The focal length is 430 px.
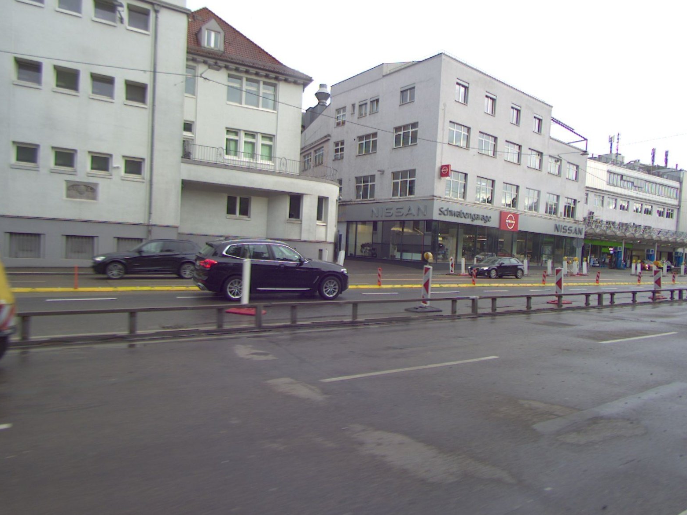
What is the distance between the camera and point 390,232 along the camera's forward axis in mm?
50203

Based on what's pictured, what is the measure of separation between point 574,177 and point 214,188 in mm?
43144

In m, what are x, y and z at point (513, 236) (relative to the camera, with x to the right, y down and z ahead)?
(19.33, -2.27, 49.51)

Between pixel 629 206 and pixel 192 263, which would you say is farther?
pixel 629 206

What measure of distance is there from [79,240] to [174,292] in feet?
43.4

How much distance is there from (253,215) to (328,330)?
20.6 metres

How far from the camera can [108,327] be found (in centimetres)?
781

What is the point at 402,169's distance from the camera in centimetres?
3823

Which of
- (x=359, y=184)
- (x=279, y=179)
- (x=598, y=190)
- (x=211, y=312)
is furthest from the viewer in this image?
(x=598, y=190)

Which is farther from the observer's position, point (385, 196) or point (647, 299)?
point (385, 196)

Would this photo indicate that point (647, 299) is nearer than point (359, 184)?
Yes

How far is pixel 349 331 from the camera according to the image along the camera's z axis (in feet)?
30.7

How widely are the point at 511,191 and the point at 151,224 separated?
33.6m

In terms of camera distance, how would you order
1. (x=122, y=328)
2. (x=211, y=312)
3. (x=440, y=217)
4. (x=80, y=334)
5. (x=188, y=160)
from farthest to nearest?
(x=440, y=217) > (x=188, y=160) > (x=211, y=312) > (x=122, y=328) > (x=80, y=334)

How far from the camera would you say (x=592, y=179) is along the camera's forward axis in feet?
238

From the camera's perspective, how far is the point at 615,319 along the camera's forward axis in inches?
447

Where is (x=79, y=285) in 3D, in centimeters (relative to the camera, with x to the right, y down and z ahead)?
(-761, 78, 1237)

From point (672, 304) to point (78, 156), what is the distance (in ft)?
86.7

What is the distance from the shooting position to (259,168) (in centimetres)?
2646

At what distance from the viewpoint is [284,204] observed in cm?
2806

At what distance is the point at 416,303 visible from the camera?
12694 mm

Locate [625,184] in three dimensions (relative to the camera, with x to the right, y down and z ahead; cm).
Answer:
(5080, -1275, 7899)

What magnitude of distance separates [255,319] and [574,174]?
2072 inches
